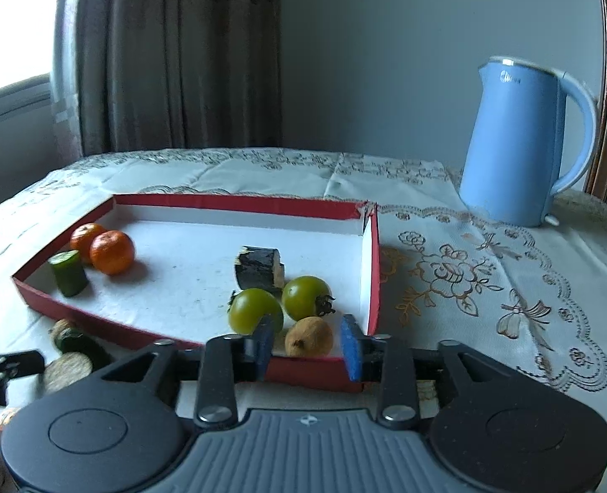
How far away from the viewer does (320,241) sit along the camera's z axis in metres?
0.306

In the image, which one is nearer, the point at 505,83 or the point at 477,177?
the point at 505,83

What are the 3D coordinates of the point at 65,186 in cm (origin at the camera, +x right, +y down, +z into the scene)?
(-47.4, -11.9, 48.4)

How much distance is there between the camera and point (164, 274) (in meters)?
0.260

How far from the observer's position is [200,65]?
2.872ft

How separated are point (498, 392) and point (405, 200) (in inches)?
14.92

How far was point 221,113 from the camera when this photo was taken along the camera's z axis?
1094 mm

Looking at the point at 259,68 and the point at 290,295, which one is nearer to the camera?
the point at 290,295

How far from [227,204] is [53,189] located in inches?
17.82

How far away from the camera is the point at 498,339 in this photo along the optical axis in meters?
0.195

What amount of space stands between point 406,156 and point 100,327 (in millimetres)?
1098

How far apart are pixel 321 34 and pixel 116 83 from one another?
0.777 m

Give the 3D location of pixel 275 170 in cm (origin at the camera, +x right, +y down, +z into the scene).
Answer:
(-4.6, -12.4, 50.2)

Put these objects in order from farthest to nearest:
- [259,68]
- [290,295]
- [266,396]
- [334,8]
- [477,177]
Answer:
[259,68] > [334,8] > [477,177] > [290,295] > [266,396]

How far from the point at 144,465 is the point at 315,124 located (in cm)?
127.8

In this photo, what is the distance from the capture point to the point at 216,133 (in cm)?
107.0

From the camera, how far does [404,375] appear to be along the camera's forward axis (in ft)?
0.231

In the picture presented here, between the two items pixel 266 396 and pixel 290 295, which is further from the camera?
pixel 290 295

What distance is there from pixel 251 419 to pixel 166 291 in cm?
21.1

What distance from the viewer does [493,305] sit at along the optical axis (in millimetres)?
227

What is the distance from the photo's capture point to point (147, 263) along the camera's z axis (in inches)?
10.68

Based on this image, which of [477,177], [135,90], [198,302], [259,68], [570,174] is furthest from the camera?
[259,68]

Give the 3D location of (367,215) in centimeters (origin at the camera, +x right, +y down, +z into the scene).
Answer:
(6.2, -3.0, 30.3)
